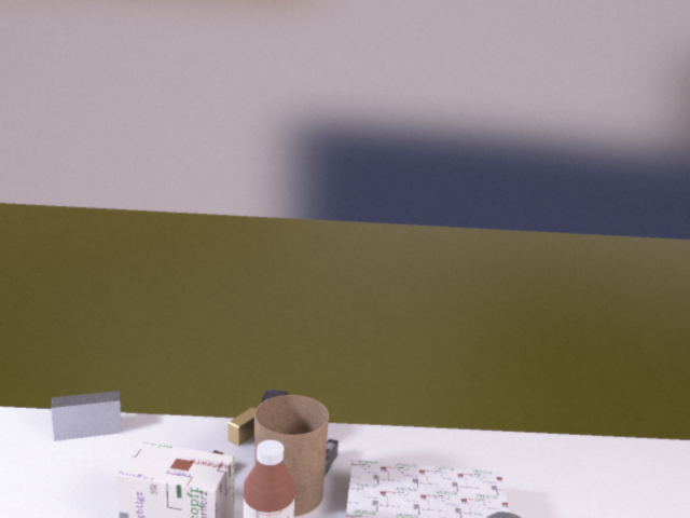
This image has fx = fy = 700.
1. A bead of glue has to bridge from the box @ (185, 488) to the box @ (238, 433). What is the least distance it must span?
About 15 centimeters.
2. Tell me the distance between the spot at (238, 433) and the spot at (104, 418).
About 21 centimeters.
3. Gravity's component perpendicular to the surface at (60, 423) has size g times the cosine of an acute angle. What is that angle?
About 90°.
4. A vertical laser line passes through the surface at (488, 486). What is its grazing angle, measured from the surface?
About 90°.
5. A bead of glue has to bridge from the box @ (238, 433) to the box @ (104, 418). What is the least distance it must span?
About 17 centimeters.
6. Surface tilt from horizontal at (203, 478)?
About 0°.
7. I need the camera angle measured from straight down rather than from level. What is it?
About 71°.
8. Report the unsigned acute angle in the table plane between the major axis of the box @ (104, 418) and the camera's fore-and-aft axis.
About 71°.
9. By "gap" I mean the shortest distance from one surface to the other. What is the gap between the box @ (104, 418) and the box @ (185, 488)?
About 17 centimeters.
